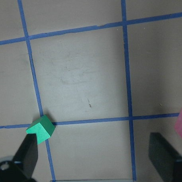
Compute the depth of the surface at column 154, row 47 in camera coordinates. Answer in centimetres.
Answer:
approx. 44.3 cm
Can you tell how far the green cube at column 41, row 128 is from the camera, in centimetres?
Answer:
approx. 46.2 cm
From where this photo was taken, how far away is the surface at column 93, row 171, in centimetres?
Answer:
approx. 54.9 cm
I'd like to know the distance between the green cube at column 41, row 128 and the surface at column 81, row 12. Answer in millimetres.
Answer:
approx. 299 mm
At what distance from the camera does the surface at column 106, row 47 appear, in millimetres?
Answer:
approx. 450 mm
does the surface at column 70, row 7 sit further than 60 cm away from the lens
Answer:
no
